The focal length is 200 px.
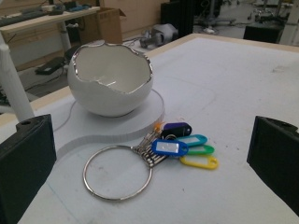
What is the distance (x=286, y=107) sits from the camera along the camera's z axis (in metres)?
0.371

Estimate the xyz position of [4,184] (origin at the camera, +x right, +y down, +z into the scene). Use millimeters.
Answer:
(-43, 21, 55)

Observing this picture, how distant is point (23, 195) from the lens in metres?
0.064

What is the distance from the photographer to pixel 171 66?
53.4 centimetres

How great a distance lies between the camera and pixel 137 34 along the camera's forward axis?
321.5 centimetres

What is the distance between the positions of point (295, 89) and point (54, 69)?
2.242 meters

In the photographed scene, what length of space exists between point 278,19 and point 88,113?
4358mm

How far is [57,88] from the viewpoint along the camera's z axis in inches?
73.12

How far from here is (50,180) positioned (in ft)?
0.799

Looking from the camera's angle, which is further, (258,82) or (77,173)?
(258,82)

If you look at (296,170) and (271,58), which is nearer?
(296,170)

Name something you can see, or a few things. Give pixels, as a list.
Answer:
- ring (118, 171)

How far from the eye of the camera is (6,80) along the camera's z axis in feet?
0.673

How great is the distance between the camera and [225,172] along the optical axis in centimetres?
25.6

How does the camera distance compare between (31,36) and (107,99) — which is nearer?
(107,99)

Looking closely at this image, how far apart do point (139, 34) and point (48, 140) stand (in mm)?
3413

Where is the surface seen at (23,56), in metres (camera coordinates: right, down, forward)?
(-1.157, -0.513, 1.759)

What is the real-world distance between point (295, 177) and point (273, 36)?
7.438 ft
